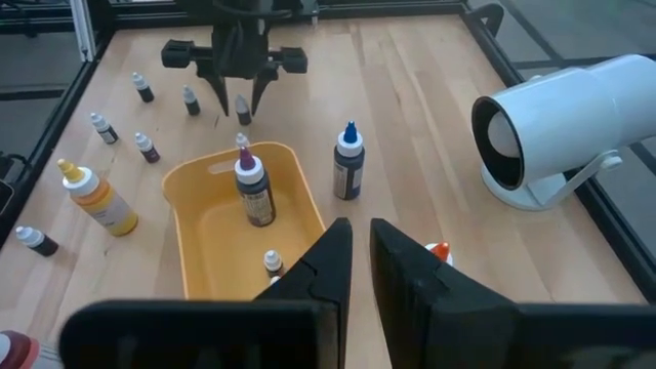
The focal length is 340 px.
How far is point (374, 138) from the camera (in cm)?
49.3
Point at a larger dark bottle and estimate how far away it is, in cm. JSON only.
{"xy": [252, 195], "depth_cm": 35.1}
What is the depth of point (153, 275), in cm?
36.8
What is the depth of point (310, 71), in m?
0.590
